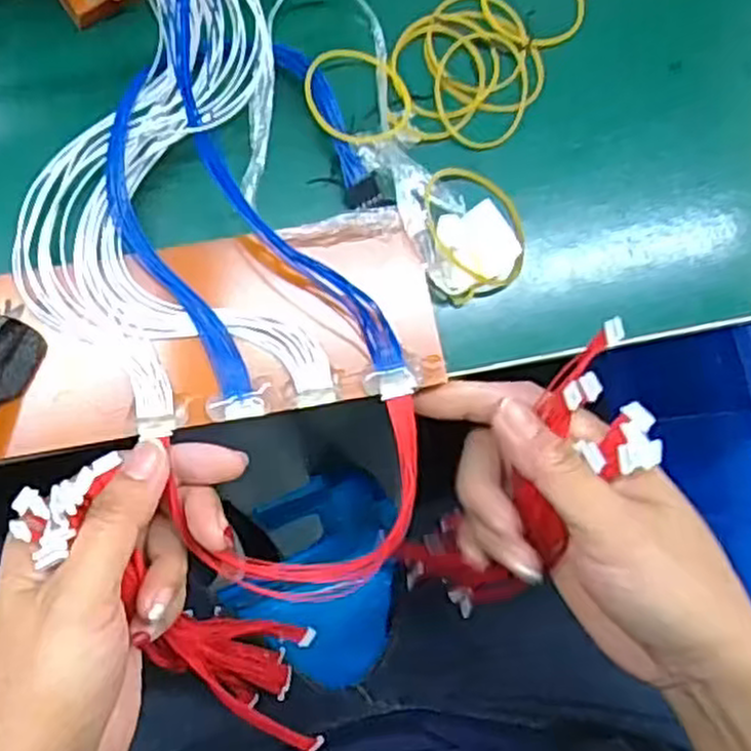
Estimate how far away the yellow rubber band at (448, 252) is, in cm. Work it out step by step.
Opposite edges: (455, 167), (488, 295)
Actual size ≈ 5.4 cm
Apparent size = √((488 − 455)² + (295 − 167)²) = 132 px
Focal length ≈ 790 px
Depth = focal length × actual size ÷ apparent size = 790 × 5.4 ÷ 132 = 32.3 cm
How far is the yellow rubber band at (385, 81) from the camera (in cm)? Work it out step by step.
Opposite edges: (304, 96), (410, 96)
Actual size ≈ 4.4 cm
Apparent size = 410 − 304 = 106 px
Depth = focal length × actual size ÷ apparent size = 790 × 4.4 ÷ 106 = 32.8 cm
